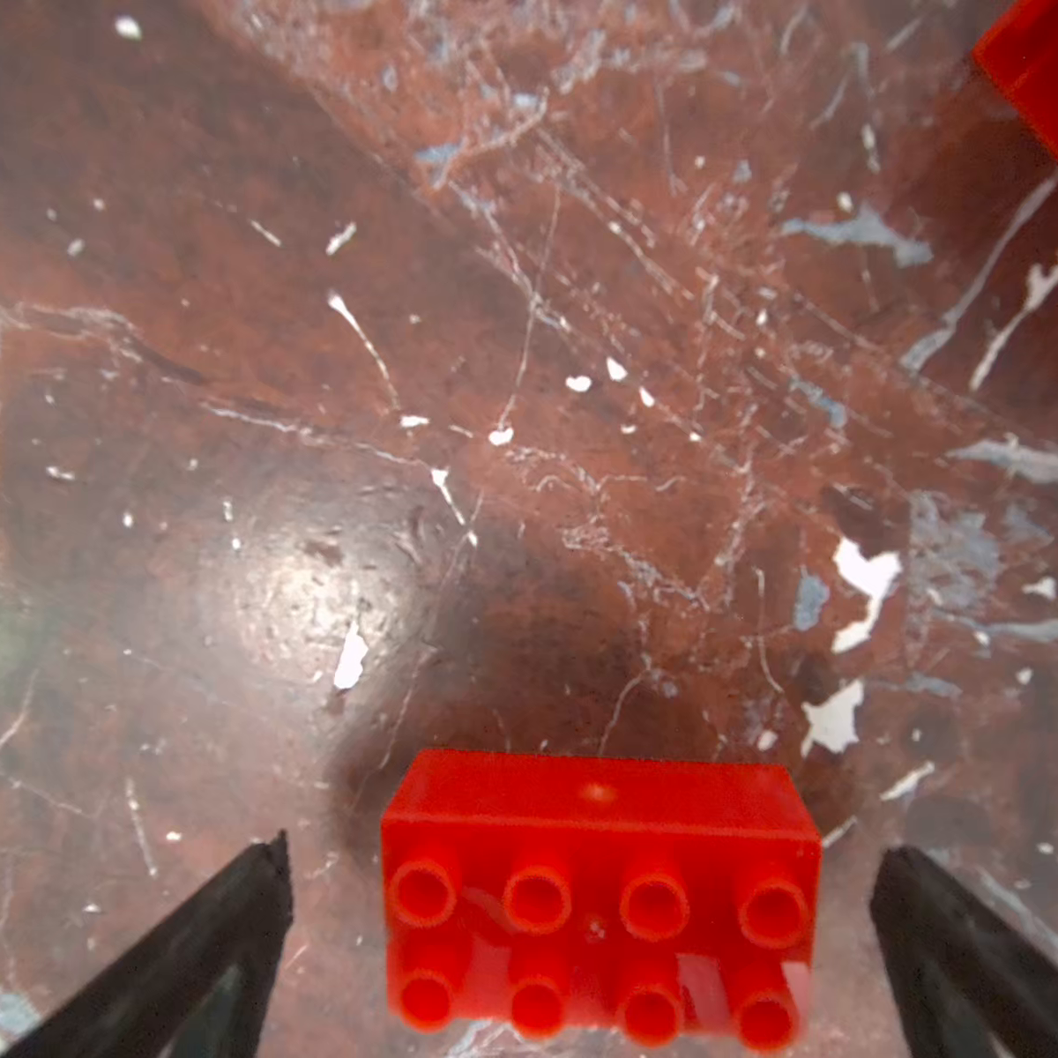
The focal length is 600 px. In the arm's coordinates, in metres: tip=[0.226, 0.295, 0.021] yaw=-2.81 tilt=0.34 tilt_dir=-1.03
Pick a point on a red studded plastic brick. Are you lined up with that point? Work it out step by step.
Red studded plastic brick: pixel (605, 894)
Going straight down, the gripper lands at: (566, 873)
Gap right in the image ≈ 0.006 m
Gap up in the image ≈ 0.002 m
Image right, in the arm's axes = (cos(yaw), sin(yaw)) = (cos(-2.81), sin(-2.81)) = (-0.946, -0.326)
Image up, in the arm's axes = (-sin(yaw), cos(yaw)) = (0.326, -0.946)
Move = gap right · image right + gap up · image up = 0.006 · (-0.946, -0.326) + 0.002 · (0.326, -0.946) = (-0.005, -0.004) m
Target = tip + move = (0.226, 0.295) + (-0.005, -0.004) = (0.221, 0.291) m
Length of the move = √((-0.005)² + (-0.004)²) = 0.006 m
Lined up (within 0.02 m)? 0.006 < 0.02, so yes
